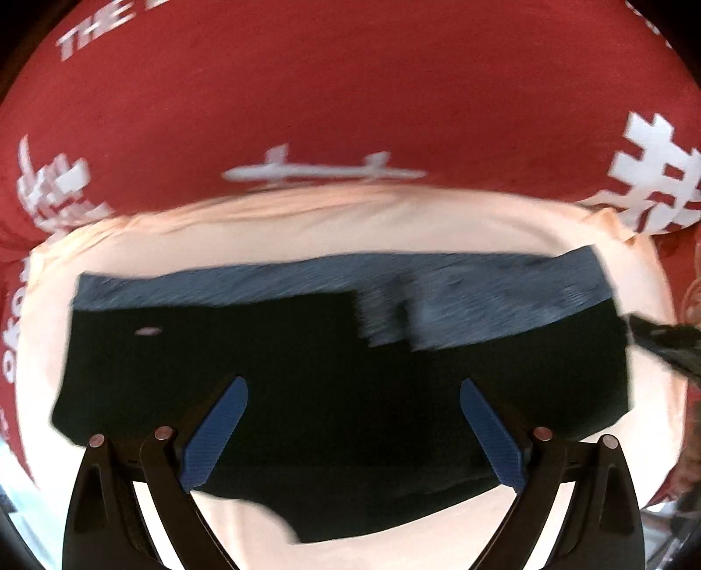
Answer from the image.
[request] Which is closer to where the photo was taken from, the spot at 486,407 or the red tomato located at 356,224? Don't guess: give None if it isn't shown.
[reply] None
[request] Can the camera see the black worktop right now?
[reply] nope
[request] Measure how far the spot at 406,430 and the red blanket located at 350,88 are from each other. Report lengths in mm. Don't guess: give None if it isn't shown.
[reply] 221 mm
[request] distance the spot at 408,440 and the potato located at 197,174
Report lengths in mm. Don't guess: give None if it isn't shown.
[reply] None
